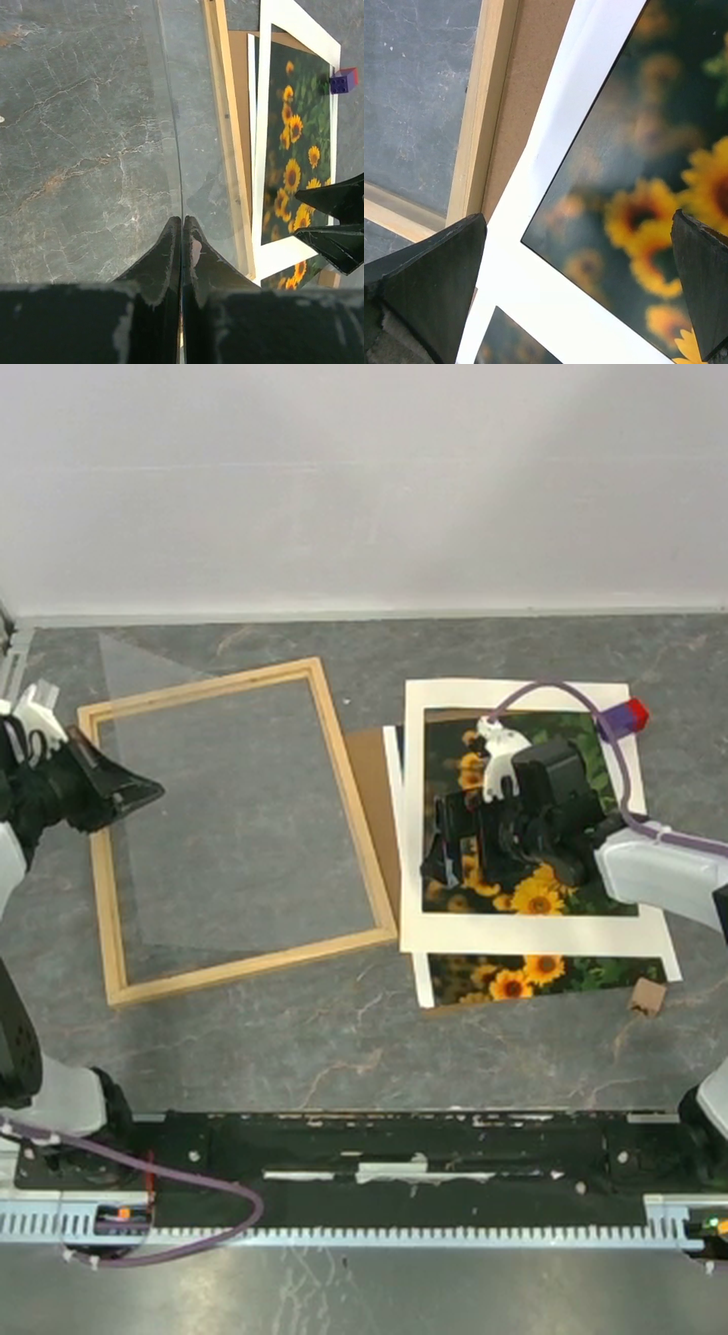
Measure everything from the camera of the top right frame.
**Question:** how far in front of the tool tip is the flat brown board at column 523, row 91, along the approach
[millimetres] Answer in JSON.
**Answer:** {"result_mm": 83}

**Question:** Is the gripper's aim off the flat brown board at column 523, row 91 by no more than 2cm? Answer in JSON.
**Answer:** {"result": false}

